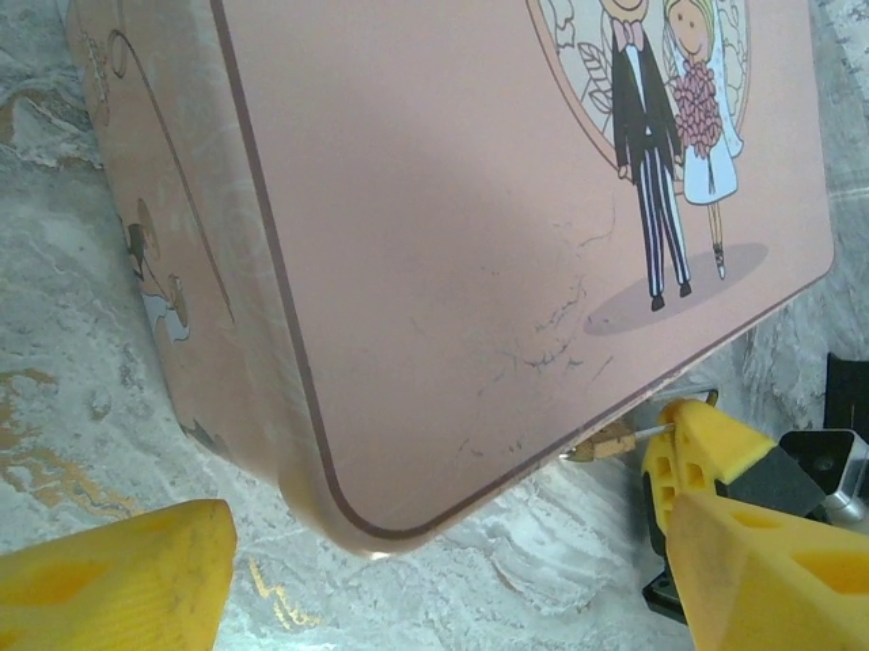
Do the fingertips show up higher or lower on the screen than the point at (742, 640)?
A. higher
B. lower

A. higher

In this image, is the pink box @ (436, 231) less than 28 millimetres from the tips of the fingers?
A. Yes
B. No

B. No

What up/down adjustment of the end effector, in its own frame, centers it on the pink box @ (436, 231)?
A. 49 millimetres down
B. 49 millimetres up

B. 49 millimetres up

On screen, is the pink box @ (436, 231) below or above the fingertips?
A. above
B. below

A. above

